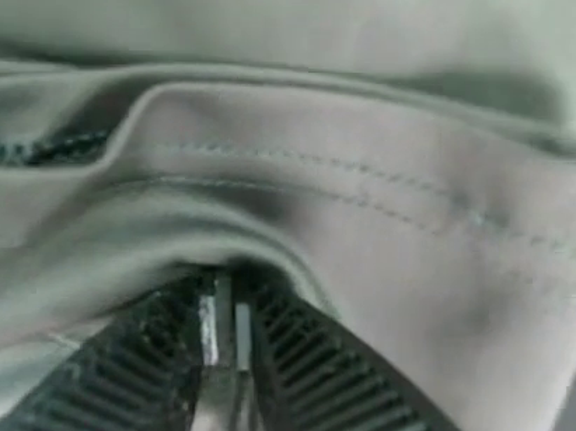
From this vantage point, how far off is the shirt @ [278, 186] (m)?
The shirt @ [278, 186] sits about 0.134 m away.

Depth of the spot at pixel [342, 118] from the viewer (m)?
The depth is 0.128 m.

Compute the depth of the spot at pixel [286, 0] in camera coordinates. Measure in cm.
The spot at pixel [286, 0] sits about 12.1 cm away.

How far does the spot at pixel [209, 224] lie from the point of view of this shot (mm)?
The camera is 132 mm from the spot at pixel [209, 224].

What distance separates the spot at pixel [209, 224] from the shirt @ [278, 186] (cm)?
Estimated: 1.7 cm.

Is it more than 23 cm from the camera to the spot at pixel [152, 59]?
No.

